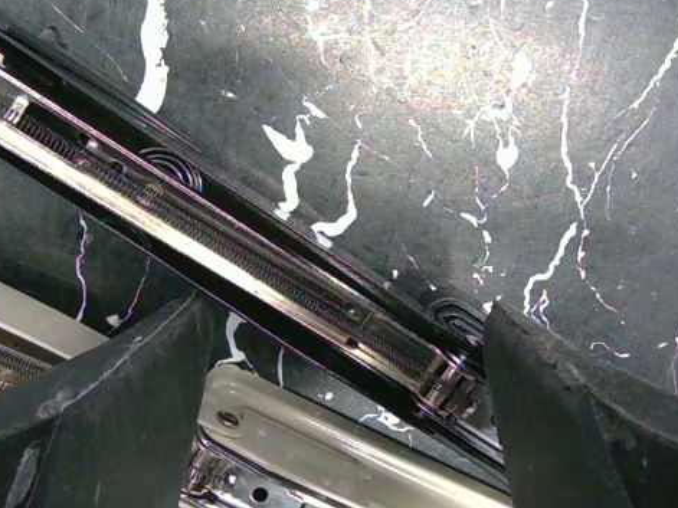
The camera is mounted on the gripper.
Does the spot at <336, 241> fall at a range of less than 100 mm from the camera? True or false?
False
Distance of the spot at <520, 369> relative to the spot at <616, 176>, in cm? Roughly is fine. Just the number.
8
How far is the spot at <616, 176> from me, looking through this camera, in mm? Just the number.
168
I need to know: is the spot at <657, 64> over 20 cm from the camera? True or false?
False
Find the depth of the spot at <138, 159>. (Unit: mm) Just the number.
135
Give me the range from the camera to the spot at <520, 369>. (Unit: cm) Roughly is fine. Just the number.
12
